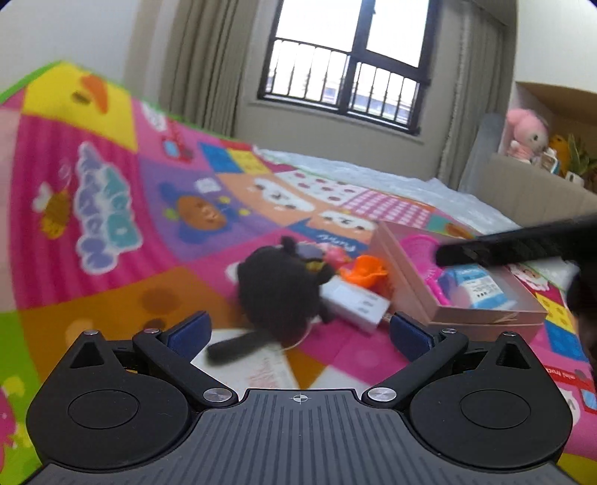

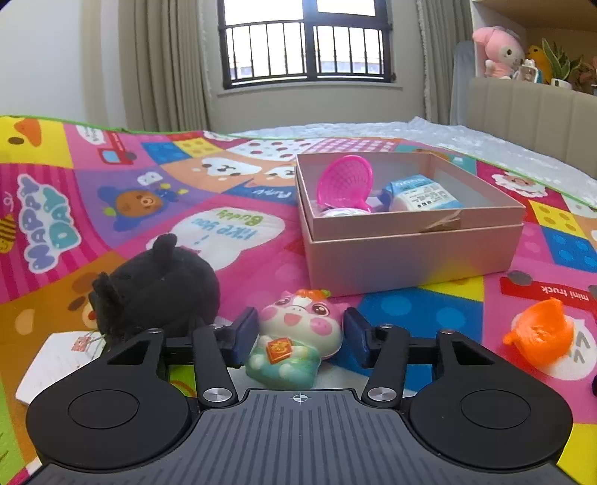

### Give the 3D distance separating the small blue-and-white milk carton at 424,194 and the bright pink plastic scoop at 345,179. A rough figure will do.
10 cm

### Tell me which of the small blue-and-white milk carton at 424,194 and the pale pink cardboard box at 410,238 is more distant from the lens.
the small blue-and-white milk carton

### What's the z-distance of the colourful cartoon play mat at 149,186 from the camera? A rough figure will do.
42 cm

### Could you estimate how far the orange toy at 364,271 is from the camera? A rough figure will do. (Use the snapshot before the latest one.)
32 cm

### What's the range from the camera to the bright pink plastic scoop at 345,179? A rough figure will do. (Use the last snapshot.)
32 cm

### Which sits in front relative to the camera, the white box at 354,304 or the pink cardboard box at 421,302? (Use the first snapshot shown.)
the pink cardboard box

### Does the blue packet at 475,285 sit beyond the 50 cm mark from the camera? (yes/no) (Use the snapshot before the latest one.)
no

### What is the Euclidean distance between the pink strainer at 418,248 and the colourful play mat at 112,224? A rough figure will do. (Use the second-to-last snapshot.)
38 cm

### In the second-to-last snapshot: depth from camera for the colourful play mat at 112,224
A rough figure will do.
25 cm

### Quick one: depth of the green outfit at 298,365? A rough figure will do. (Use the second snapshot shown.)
12 cm

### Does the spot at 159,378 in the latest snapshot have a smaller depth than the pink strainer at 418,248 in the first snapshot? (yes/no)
yes

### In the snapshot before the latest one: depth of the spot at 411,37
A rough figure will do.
165 cm

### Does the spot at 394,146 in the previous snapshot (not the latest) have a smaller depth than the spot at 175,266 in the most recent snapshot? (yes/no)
no

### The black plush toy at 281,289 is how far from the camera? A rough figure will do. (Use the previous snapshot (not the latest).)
22 cm

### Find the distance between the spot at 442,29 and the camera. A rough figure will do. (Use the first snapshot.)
154 cm

